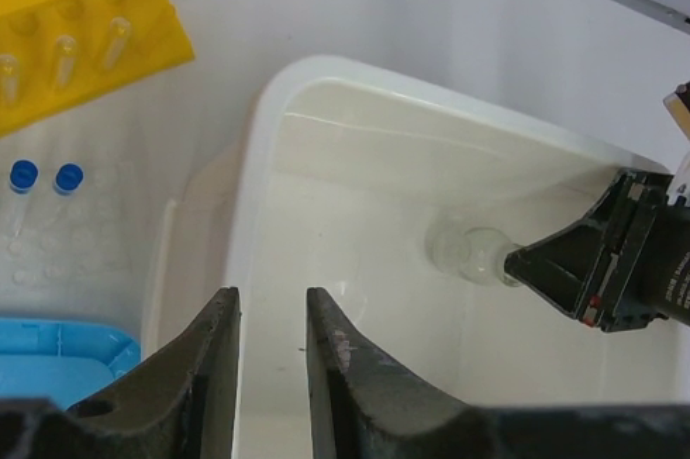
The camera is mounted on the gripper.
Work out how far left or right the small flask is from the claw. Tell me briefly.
Roughly 0.164 m right.

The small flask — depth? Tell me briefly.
0.466 m, roughly.

